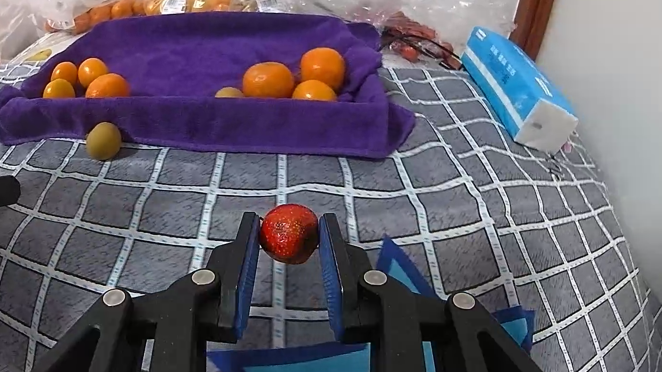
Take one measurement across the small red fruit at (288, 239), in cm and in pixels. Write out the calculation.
Real size ≈ 2.4 cm
Opposite edges: (288, 203), (288, 264)
Size in pixels = 264 - 203 = 61 px
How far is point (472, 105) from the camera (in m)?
0.253
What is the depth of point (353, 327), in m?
0.063
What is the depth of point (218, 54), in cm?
30.8
